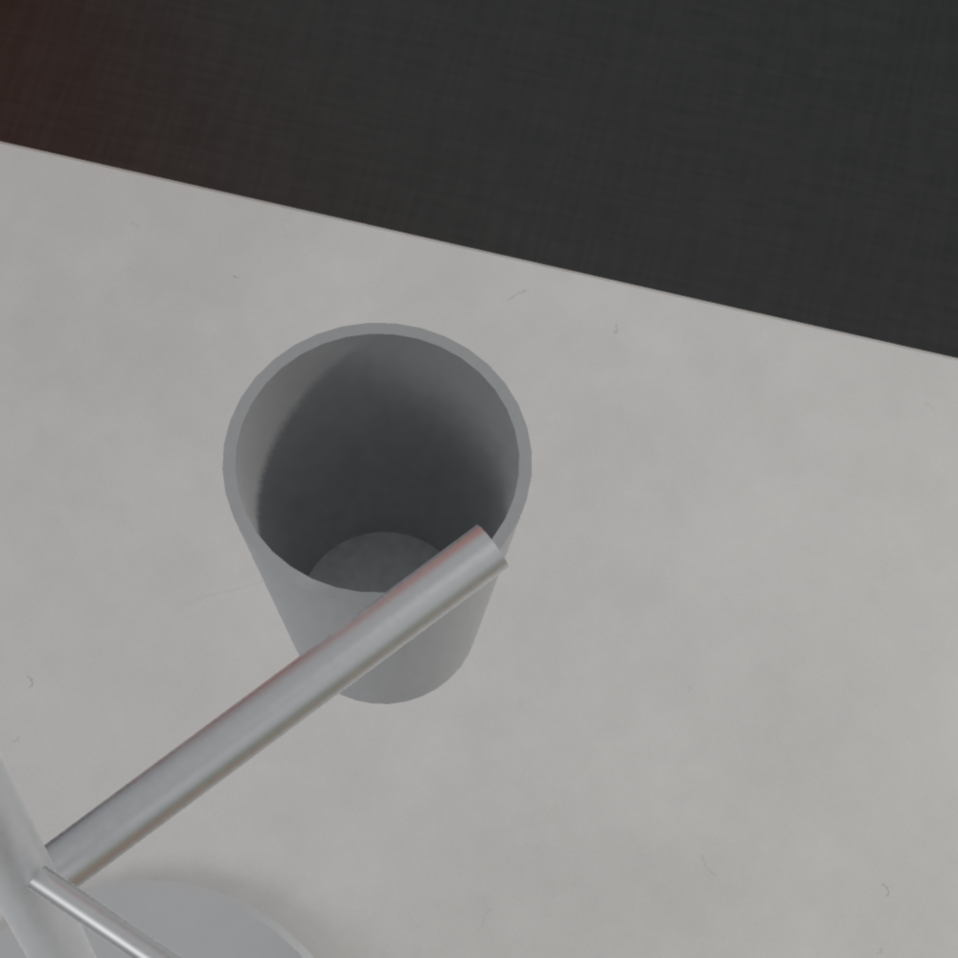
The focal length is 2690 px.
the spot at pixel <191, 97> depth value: 172.5 centimeters
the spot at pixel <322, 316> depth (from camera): 94.5 centimeters
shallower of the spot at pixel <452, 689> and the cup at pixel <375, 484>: The cup at pixel <375, 484>
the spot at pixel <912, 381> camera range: 93.9 centimeters
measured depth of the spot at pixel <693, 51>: 174.6 centimeters
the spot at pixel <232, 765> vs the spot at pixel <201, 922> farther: The spot at pixel <201, 922>
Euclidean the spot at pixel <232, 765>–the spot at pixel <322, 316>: 36.4 centimeters
